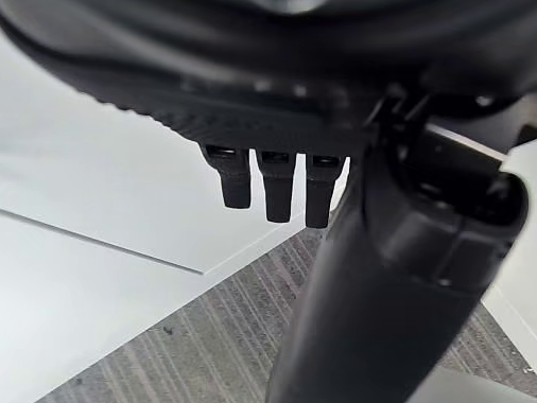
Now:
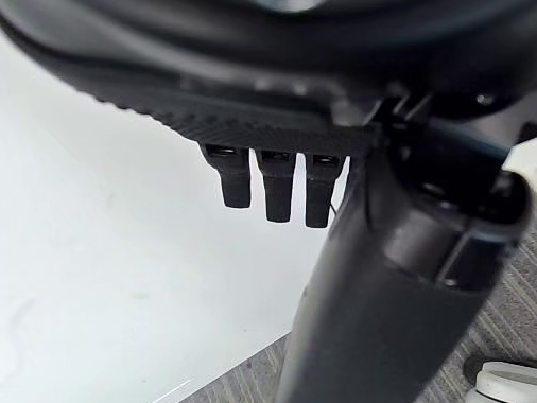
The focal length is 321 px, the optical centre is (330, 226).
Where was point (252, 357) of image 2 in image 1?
[83, 373]
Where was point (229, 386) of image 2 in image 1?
out of view
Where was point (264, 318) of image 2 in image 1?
[69, 345]
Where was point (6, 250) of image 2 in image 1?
out of view
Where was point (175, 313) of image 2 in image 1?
out of view
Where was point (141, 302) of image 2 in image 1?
out of view
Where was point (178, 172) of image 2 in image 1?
out of view
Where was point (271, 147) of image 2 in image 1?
on the gripper
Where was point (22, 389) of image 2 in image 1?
out of view
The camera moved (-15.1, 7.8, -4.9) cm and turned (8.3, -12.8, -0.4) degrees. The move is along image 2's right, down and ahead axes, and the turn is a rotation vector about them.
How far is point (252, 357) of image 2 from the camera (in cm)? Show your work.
In image 1: (83, 373)
Lens distortion: small
With the camera's turn undone = (83, 373) rotated by (-8.3, 12.8, 0.4) degrees = (168, 407)
Shift in x = 168 − 252 = -84 px
Pixels from centre = 168 − 330 = -162 px
Depth = (focal length × move right − pixels from centre × move ahead) ÷ shift = (321 × (-15.1) − (-162) × (-4.9)) ÷ (-84) = (-4847.1 − 793.8) ÷ (-84) = -5640.9 ÷ (-84) = 67.2 cm
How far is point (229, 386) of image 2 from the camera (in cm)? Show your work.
In image 1: out of view, so can't triangulate
Depth by eye ≈ 66.7 cm
